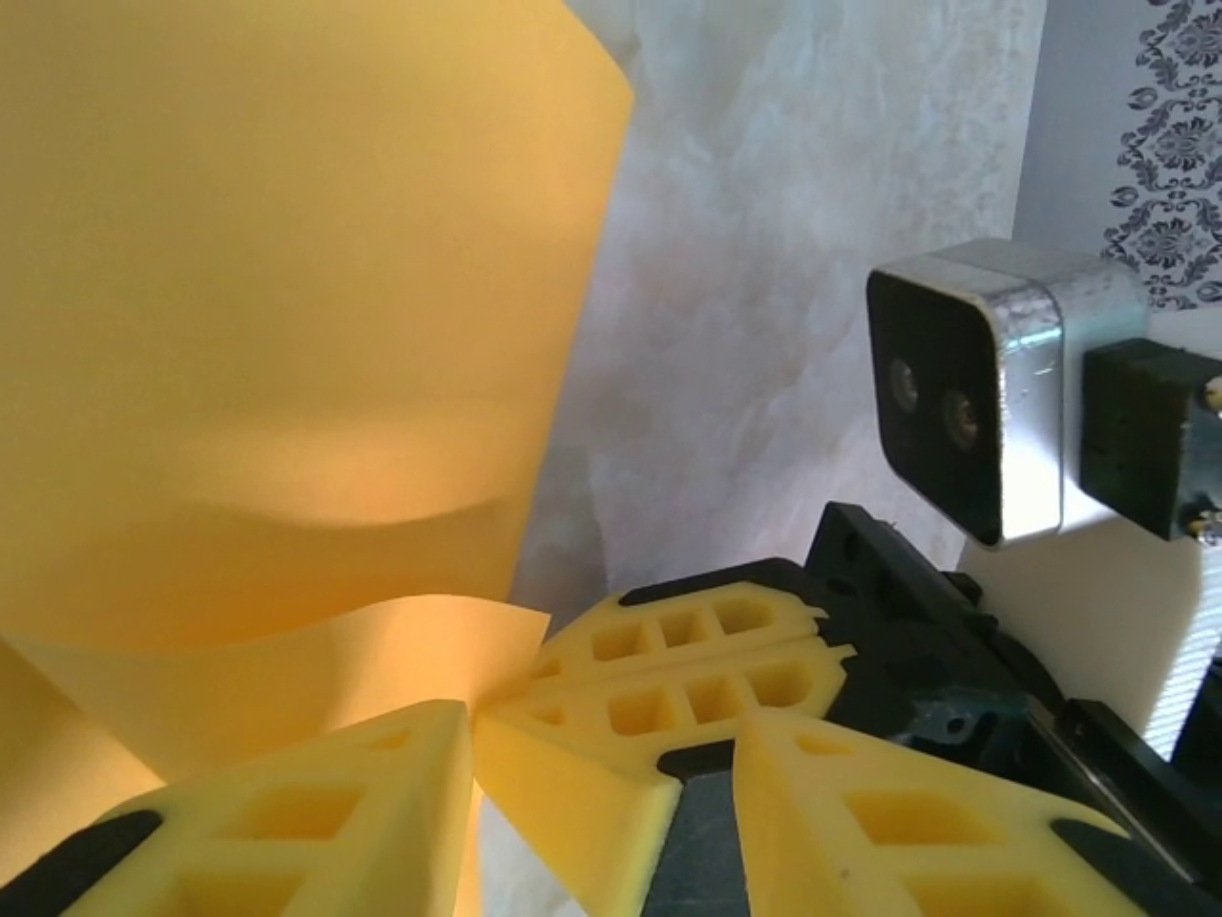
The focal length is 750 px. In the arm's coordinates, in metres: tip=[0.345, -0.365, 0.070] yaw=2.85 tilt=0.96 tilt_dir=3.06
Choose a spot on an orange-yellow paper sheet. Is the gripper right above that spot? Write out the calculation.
Orange-yellow paper sheet: pixel (298, 224)
Going straight down, the gripper lands at: (375, 632)
Offset right in the image ≈ -0.001 m
Offset up in the image ≈ 0.062 m
Image right, in the arm's axes = (cos(yaw), sin(yaw)) = (cos(2.85), sin(2.85)) = (-0.958, 0.287)
Image up, in the arm's axes = (-sin(yaw), cos(yaw)) = (-0.287, -0.958)
Move = offset right × image right + offset up × image up = -0.001 × (-0.958, 0.287) + 0.062 × (-0.287, -0.958) = (-0.017, -0.060) m
New position = tip + move = (0.345, -0.365) + (-0.017, -0.060) = (0.328, -0.425) m
Distance to move = √((-0.017)² + (-0.060)²) = 0.062 m
Lined up (within 0.02 m)? 0.062 ≥ 0.02, so no
